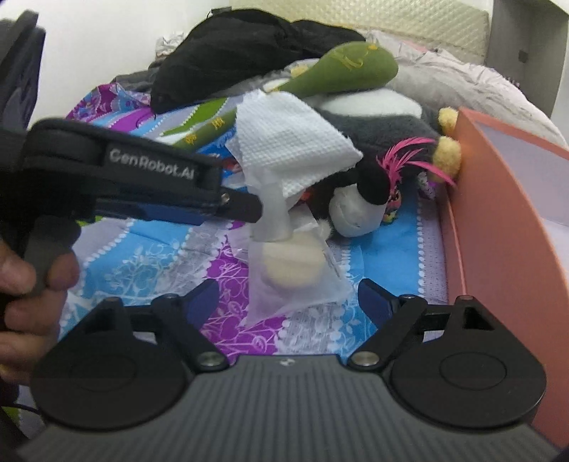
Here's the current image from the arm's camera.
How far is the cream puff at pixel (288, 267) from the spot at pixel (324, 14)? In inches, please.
~71.9in
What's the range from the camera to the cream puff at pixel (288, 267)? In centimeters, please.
19.6cm, roughly.
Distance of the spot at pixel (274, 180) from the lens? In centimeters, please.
The spot at pixel (274, 180) sits about 22.2cm away.
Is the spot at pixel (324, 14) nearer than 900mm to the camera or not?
Nope
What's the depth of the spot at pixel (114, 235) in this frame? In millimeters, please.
It's 249mm away.
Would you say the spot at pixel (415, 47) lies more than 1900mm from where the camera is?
Nope
